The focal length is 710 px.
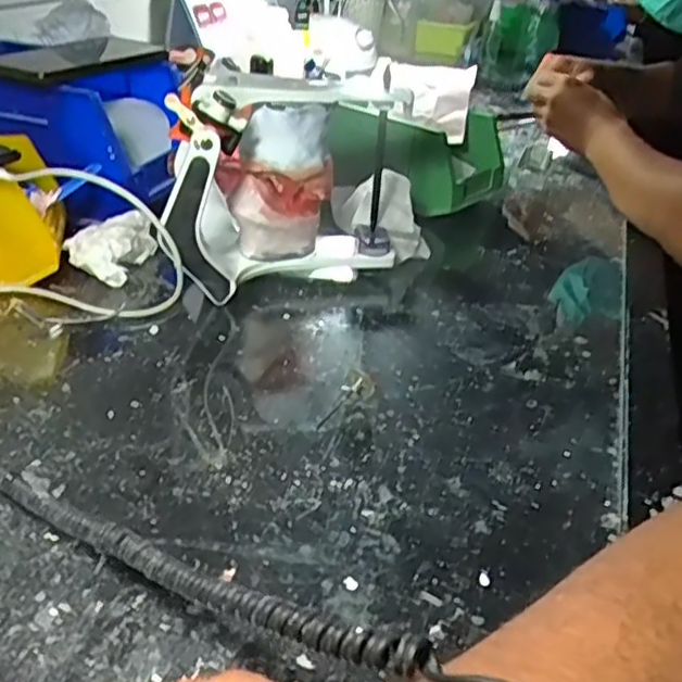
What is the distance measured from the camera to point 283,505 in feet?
1.177

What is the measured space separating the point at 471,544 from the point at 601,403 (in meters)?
0.159

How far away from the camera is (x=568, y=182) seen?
0.842 metres

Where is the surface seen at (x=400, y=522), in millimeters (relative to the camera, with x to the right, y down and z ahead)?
(30, 92, 355)

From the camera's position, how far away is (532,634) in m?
0.231

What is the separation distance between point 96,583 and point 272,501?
92 mm

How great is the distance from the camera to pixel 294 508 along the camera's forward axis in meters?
0.358

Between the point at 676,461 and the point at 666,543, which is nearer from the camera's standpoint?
the point at 666,543

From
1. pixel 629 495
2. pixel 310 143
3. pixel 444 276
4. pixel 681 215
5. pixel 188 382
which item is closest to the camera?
pixel 629 495

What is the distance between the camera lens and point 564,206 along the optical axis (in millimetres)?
827

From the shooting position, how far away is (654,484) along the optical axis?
0.389 m

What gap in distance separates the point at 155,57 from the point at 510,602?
1.945 feet

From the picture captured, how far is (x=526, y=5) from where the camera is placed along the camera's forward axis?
6.172 feet

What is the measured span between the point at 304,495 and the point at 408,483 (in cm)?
5.7

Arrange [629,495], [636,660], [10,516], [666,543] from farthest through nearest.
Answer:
[629,495], [10,516], [666,543], [636,660]

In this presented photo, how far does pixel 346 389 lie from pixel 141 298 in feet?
0.627

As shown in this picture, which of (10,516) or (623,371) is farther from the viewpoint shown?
(623,371)

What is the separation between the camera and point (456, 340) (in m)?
0.507

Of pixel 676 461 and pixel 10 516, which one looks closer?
pixel 10 516

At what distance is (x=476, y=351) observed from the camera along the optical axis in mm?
496

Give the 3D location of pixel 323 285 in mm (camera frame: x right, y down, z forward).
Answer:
(-15, -46, 582)

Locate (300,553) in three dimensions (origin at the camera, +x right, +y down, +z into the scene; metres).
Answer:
(-0.019, 0.100, 0.333)

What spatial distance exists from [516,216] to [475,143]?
19.4 cm
